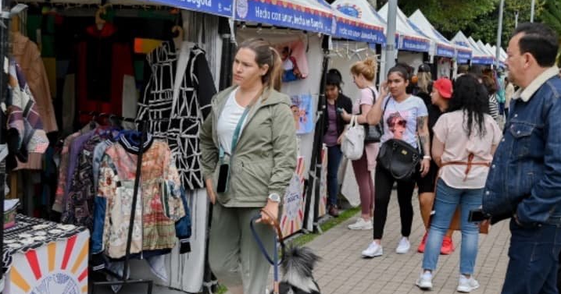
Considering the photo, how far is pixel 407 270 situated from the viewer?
23.4ft

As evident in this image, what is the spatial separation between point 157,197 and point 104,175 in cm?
42

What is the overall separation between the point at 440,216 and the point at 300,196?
2.22 meters

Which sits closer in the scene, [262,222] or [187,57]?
[262,222]

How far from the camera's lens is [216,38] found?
592 cm

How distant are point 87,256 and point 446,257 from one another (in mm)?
4199

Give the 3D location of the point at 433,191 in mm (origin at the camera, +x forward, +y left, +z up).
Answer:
(7379, -1506, -438)

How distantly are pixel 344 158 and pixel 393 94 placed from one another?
2382mm

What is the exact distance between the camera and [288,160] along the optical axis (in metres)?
4.41

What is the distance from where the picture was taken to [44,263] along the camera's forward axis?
424cm

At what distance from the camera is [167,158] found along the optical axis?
5605mm

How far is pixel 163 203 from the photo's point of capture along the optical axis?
5.57 m

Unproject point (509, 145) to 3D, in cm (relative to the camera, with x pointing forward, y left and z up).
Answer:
(372, -114, 1)

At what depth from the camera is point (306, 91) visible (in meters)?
8.21

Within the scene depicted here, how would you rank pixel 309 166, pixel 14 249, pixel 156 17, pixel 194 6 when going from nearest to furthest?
pixel 14 249 → pixel 194 6 → pixel 156 17 → pixel 309 166

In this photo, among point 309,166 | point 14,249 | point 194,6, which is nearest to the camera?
point 14,249

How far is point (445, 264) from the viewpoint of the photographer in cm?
735

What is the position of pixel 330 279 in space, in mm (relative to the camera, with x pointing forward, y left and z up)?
(6781, -455, -1200)

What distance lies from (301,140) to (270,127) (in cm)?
384

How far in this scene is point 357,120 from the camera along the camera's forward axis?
826cm

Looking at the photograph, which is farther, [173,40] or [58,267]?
[173,40]

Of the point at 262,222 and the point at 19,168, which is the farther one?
the point at 19,168

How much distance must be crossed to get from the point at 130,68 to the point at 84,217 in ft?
4.71
